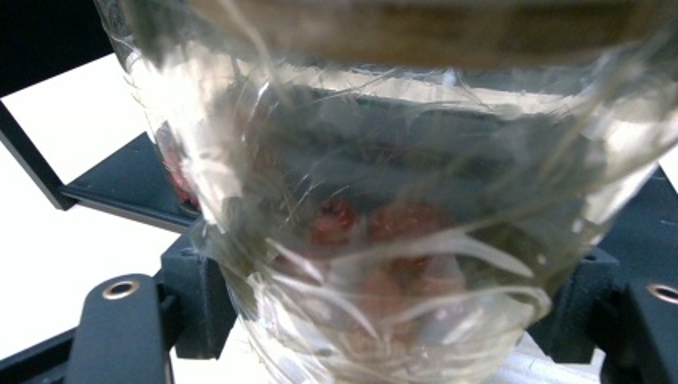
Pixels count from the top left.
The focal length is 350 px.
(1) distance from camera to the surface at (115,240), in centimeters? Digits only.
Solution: 21.8
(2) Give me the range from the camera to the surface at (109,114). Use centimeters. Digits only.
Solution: 34.8
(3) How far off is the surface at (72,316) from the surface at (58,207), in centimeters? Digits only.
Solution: 9.6
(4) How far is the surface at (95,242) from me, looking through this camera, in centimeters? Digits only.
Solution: 21.7
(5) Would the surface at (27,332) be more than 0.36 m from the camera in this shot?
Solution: No.
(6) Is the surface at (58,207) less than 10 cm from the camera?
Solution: No.
